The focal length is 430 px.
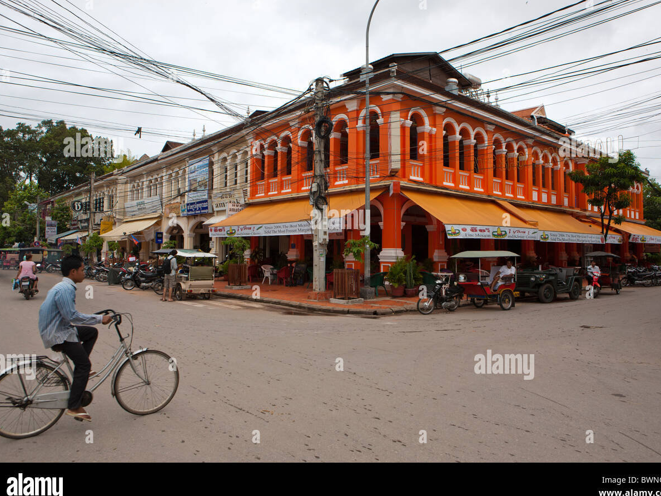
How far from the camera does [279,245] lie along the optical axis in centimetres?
2546

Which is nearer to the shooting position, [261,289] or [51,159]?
[261,289]

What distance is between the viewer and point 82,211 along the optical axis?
1945 inches

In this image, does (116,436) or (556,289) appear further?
(556,289)

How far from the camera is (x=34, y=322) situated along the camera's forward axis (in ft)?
35.5

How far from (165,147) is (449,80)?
2640 cm

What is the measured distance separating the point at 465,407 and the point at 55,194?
67812mm

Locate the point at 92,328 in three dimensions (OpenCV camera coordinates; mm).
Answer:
(-2381, 804, 4414)

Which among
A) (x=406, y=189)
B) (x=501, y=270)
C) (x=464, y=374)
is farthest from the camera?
(x=406, y=189)

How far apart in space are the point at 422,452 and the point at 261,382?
2.65 meters

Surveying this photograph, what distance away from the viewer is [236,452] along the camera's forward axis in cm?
370

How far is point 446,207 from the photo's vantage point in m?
18.0

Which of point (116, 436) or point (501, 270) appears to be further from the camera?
point (501, 270)

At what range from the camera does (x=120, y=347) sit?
15.1ft

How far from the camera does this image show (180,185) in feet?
106

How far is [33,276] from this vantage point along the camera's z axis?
1678 cm

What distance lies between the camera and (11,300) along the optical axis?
16.1 meters

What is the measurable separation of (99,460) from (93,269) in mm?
30712

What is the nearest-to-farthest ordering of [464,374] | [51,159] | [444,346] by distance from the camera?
1. [464,374]
2. [444,346]
3. [51,159]

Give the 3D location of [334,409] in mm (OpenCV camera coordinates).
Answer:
(50, 1767, 4765)

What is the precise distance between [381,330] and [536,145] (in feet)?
65.7

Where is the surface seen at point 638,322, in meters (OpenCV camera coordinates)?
(8.18, 1.97, 11.37)
